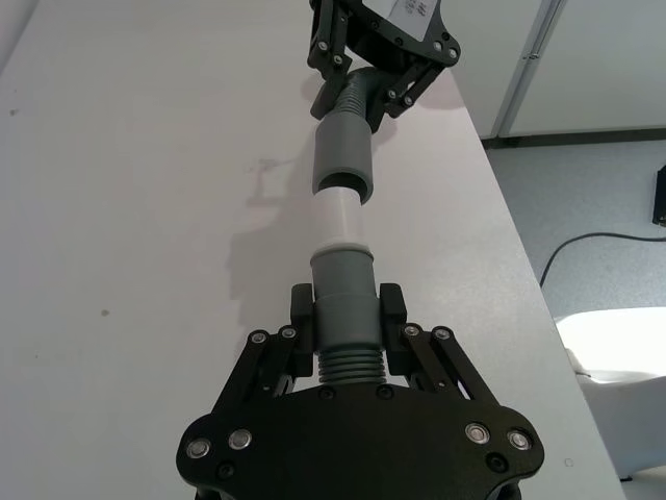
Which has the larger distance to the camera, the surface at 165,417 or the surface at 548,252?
the surface at 548,252
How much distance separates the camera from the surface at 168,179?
37 cm
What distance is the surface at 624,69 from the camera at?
103 cm
